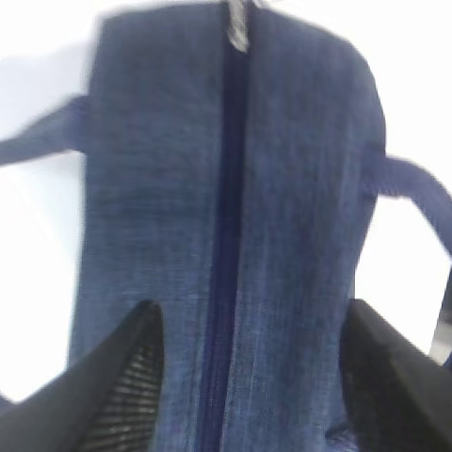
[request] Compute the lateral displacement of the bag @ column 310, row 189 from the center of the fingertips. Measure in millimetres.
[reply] The lateral offset of the bag @ column 310, row 189 from the gripper fingertips is 21 millimetres right.
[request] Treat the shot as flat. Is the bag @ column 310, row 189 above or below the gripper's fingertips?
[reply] In the shot, the bag @ column 310, row 189 is above the gripper's fingertips.
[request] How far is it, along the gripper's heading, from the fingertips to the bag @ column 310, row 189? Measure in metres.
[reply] Along the tool axis, the bag @ column 310, row 189 sits beyond the tool tip by 0.062 metres.
